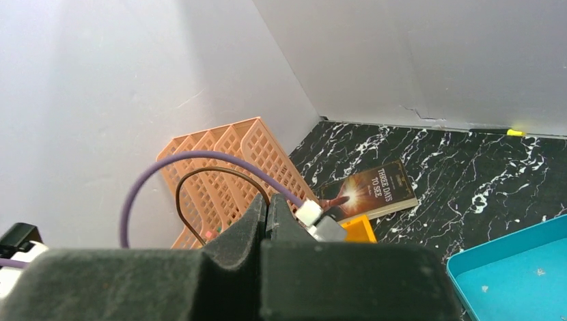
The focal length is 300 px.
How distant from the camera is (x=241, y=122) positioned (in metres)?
0.61

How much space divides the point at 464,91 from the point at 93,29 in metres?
0.81

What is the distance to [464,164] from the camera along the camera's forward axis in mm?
589

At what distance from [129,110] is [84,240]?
0.33 m

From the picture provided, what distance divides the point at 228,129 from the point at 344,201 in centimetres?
30.2

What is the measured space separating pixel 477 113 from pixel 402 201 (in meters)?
0.26

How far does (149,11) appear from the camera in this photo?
0.70 m

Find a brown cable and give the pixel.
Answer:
[212,169]

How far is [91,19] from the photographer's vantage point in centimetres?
63.7

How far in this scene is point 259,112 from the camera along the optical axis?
91.7cm

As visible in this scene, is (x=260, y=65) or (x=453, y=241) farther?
(x=260, y=65)

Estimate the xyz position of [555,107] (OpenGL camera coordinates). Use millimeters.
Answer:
(485, 95, -523)

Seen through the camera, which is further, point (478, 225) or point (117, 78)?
point (117, 78)

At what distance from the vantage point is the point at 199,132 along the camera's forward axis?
0.70 meters

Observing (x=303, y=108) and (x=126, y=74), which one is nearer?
(x=126, y=74)

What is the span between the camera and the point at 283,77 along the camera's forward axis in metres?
0.95

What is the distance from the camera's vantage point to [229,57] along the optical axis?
2.734 ft

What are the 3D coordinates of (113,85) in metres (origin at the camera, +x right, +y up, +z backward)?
(-0.392, 0.174, -0.681)
